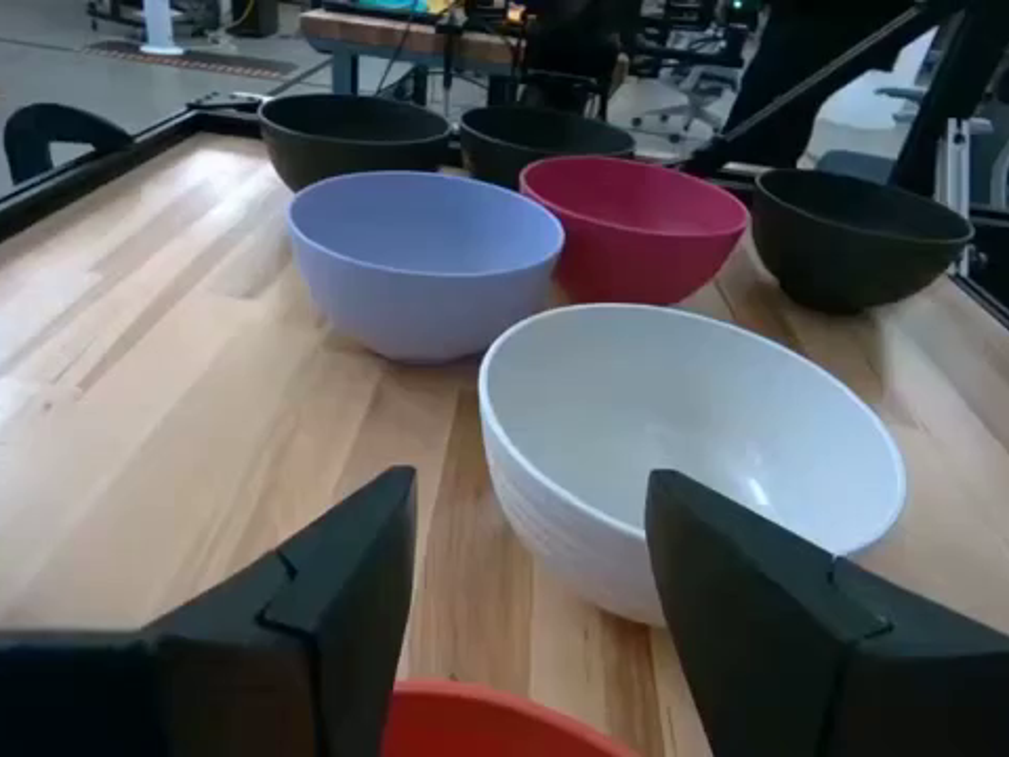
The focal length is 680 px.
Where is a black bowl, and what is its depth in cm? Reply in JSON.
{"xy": [339, 123], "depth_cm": 60.2}
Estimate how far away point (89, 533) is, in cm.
25.9
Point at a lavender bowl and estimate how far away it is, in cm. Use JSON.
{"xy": [427, 251], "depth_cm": 44.1}
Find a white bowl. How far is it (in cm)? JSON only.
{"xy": [629, 390], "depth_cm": 31.8}
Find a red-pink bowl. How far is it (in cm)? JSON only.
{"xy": [656, 253], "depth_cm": 40.2}
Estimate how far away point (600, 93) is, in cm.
65.4
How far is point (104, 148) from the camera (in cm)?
57.2
